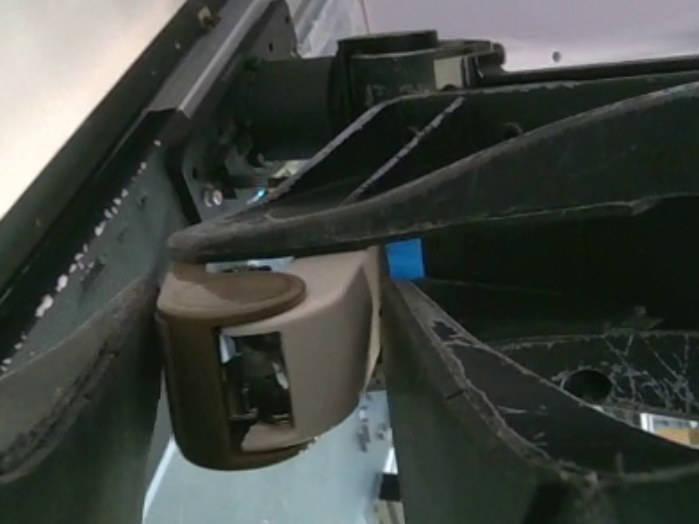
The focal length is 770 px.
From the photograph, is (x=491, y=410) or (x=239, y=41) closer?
(x=491, y=410)

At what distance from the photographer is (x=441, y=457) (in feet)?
0.316

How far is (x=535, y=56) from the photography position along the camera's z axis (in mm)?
724

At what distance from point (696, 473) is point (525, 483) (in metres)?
0.021

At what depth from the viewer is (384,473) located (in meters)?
0.806

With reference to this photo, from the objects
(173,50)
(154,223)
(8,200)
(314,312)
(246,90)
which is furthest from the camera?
(246,90)

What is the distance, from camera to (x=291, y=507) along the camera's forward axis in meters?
0.563

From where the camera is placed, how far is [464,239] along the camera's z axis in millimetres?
198

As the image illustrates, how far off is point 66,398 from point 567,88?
12.5 cm

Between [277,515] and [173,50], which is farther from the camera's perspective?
[277,515]

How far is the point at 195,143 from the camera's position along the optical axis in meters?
0.407

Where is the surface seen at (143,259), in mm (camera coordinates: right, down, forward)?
(-101, -1, 372)

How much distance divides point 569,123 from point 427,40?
269 mm

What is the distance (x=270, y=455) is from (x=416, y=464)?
0.087 ft

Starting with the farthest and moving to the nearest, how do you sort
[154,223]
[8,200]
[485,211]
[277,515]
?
[277,515] > [154,223] > [8,200] > [485,211]

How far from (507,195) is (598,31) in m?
0.613

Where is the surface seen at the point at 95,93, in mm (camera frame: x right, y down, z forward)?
(-116, -76, 337)

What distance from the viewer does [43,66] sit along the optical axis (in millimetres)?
302

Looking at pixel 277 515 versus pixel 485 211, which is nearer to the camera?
pixel 485 211

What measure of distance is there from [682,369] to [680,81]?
57mm

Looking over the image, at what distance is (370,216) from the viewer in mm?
152

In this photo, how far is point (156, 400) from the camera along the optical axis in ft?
0.434

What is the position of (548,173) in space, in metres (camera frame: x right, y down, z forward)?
(0.038, -0.017, 0.151)
